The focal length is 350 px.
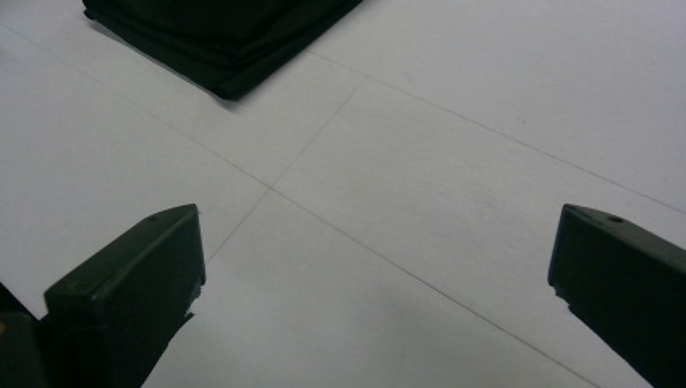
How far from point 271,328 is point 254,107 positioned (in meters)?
0.126

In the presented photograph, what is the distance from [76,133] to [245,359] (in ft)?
0.556

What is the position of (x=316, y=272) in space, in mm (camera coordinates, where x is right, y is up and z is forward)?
(-12, -36, 159)

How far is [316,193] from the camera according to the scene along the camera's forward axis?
179 mm

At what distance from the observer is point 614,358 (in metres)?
0.138

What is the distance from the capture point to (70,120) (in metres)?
0.212

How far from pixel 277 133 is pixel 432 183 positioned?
0.293 feet

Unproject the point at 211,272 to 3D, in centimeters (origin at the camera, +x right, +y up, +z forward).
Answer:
(-6.0, -3.6, 16.1)

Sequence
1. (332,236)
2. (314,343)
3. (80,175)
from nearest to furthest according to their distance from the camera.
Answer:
(314,343) < (332,236) < (80,175)

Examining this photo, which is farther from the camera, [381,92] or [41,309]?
[381,92]

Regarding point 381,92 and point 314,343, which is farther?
point 381,92

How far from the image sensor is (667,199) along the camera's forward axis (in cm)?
16.9

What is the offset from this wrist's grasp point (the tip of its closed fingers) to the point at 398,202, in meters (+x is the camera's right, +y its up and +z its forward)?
(0.019, 0.002, 0.062)

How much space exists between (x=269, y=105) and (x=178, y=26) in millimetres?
86

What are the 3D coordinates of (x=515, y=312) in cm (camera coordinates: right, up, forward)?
(7.3, -5.0, 14.7)

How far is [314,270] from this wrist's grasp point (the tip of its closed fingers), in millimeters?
59

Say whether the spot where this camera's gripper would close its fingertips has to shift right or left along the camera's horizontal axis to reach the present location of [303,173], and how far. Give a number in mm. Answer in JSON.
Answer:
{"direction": "left", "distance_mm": 29}

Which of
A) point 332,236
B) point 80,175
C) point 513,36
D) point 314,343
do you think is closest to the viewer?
point 314,343

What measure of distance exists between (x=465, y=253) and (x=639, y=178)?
100mm

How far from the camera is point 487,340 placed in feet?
0.467

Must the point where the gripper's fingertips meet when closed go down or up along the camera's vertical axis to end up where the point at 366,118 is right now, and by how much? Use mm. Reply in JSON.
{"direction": "up", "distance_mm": 49}

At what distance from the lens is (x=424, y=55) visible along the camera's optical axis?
0.222 metres

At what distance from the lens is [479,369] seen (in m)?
0.138

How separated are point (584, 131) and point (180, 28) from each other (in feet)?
0.819

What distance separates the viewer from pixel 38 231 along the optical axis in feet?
0.581

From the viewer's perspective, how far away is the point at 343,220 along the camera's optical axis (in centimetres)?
17.1

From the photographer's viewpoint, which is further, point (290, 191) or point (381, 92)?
point (381, 92)
